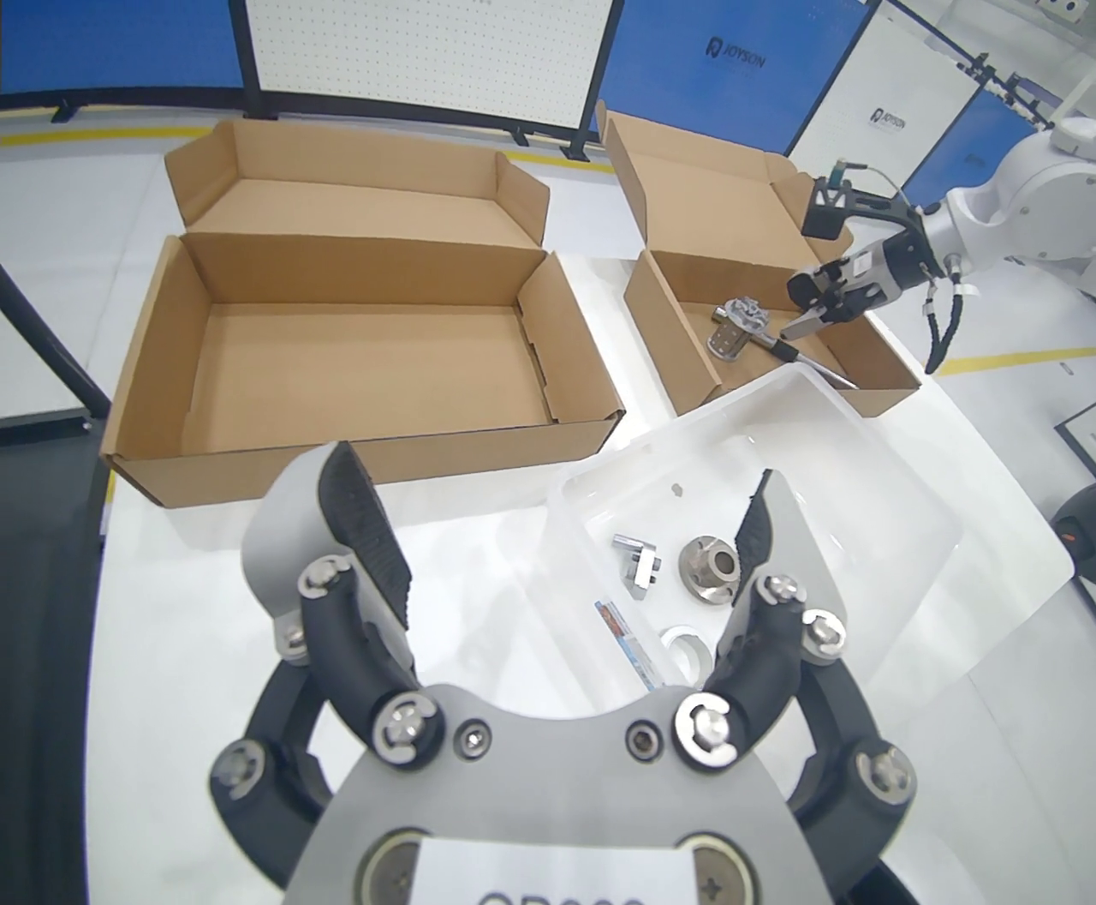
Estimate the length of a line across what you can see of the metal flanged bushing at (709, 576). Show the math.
True span ≈ 5.4 cm
Edge pixels: (709, 536), (709, 603)
Span in pixels = 603 - 536 = 67 px
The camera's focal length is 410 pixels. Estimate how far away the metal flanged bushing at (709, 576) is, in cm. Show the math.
Depth = focal length * true span / span in pixels = 410 * 5.4 / 67 = 33.0 cm
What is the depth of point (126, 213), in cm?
108.0
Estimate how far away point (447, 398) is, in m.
0.373
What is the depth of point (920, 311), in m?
2.008
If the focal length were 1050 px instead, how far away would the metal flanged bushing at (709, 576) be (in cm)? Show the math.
Depth = focal length * true span / span in pixels = 1050 * 5.4 / 67 = 84.6 cm
